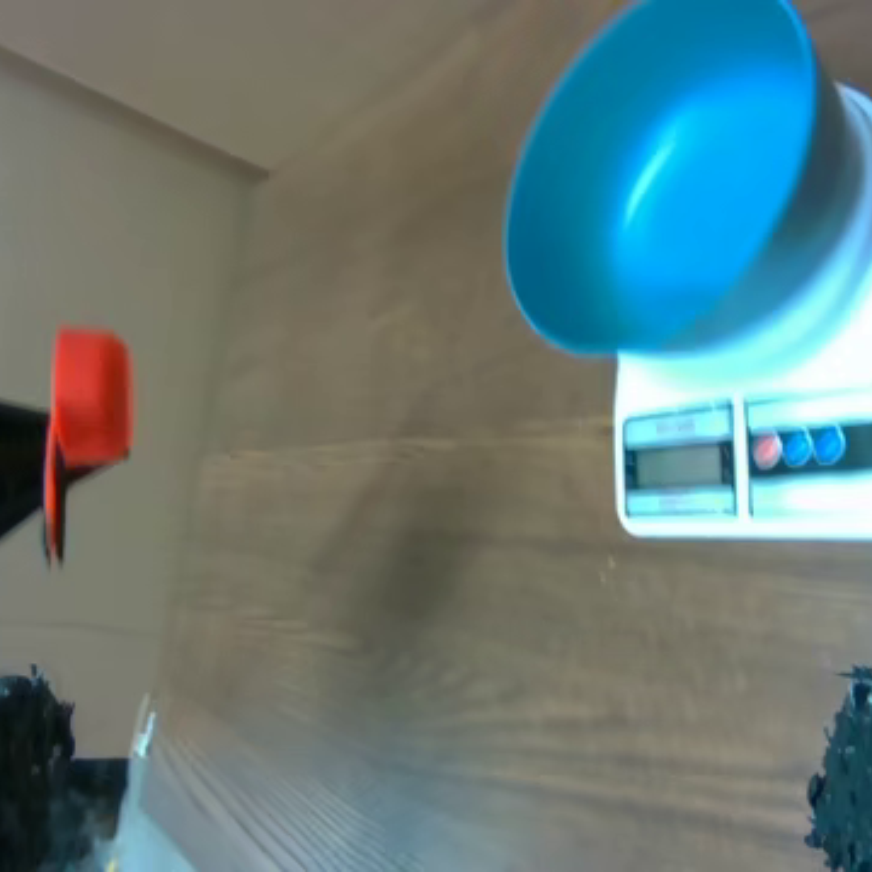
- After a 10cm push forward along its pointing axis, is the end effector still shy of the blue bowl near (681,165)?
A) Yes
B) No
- A)
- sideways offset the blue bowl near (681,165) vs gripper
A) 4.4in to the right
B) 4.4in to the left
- A)
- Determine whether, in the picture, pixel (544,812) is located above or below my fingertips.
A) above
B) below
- B)
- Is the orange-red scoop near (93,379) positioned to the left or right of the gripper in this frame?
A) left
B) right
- A)
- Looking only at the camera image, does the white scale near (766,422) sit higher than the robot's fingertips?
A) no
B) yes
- B)
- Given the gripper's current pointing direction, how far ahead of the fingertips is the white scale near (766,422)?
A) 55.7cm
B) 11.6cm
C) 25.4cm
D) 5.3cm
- C)
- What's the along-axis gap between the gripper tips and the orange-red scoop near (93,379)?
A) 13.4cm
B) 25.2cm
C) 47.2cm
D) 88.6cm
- B)
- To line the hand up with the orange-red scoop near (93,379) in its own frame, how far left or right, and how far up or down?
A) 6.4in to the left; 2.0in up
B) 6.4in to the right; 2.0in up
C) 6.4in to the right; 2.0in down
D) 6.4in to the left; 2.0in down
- D)
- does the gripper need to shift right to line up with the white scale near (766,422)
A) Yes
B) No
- A)
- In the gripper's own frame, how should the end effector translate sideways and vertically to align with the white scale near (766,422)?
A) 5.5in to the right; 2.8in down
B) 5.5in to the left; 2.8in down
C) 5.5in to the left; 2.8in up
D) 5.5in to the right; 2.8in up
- A)
